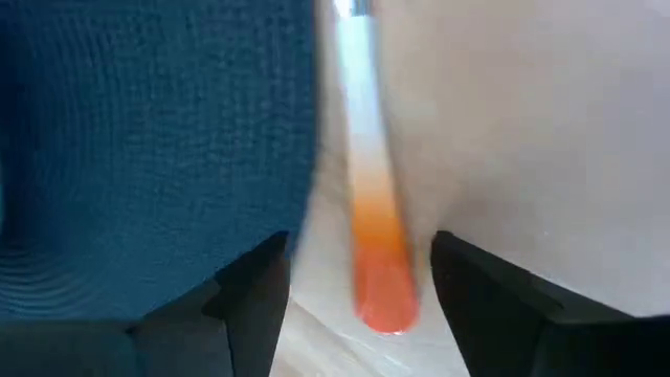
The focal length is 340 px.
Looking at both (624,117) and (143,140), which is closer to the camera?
(624,117)

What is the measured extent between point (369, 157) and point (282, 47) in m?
0.038

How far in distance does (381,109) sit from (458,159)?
2.3 centimetres

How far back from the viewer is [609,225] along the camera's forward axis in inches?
3.07

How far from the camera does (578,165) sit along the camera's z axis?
77 mm

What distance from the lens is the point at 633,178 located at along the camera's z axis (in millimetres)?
74

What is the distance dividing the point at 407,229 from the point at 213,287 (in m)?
0.054

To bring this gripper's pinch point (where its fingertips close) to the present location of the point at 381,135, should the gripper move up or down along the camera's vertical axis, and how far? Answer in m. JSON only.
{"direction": "up", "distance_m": 0.033}

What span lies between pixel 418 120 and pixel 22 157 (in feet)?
0.506

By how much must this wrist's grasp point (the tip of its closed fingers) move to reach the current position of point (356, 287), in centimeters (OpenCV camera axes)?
(-0.3, 1.3, 0.0)

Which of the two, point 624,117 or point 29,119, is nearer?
point 624,117

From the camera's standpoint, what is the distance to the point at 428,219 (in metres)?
0.093

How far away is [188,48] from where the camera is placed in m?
0.101

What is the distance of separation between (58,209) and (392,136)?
0.143 m

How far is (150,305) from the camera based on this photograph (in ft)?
0.472

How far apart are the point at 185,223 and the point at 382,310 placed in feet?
0.249

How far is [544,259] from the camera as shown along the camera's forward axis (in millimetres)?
85

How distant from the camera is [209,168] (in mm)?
112

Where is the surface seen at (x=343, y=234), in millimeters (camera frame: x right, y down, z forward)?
(3, 13, 105)

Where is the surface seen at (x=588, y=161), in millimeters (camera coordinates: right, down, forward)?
(58, -6, 76)

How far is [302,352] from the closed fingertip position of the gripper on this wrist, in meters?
0.050

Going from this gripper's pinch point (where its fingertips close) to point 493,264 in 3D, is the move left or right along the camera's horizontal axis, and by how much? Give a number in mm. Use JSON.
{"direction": "right", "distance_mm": 27}

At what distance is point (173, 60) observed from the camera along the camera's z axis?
0.104m

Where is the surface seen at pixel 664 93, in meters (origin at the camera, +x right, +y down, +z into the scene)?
(0.068, -0.020, 0.069)

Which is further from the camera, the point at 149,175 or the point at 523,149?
the point at 149,175
